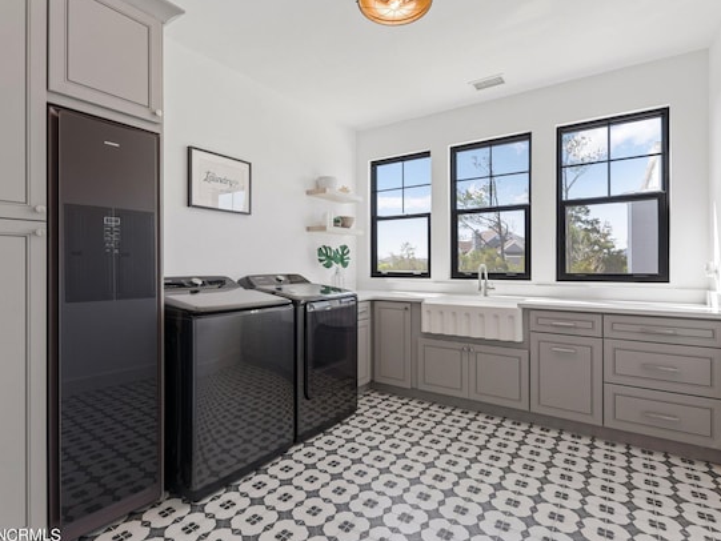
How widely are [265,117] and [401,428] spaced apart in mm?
2720

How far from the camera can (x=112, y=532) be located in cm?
177

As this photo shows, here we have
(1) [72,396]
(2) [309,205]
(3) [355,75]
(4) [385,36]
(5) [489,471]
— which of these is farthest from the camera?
(2) [309,205]

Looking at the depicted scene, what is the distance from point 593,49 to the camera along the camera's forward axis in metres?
2.79

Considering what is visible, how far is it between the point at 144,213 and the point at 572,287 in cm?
308

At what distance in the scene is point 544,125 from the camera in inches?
134

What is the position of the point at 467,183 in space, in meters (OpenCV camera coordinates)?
(1.05, -0.86, 3.92)

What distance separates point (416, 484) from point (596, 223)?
8.17 feet

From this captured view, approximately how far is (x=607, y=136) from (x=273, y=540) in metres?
3.58

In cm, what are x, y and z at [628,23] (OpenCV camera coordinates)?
(166, -153, 247)

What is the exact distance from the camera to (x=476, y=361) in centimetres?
313

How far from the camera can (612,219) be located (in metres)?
3.16

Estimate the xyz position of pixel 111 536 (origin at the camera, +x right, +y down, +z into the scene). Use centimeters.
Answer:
(-108, 116, 175)

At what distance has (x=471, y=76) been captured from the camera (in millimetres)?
3189

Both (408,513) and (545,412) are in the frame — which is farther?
(545,412)

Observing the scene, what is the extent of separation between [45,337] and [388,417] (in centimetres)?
224

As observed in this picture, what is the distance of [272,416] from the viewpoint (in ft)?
7.89

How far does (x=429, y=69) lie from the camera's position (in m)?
3.08

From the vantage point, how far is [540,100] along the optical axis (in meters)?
3.42

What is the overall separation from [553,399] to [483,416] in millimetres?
554

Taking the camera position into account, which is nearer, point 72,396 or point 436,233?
point 72,396

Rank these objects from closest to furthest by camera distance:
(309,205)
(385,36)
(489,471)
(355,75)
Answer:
1. (489,471)
2. (385,36)
3. (355,75)
4. (309,205)
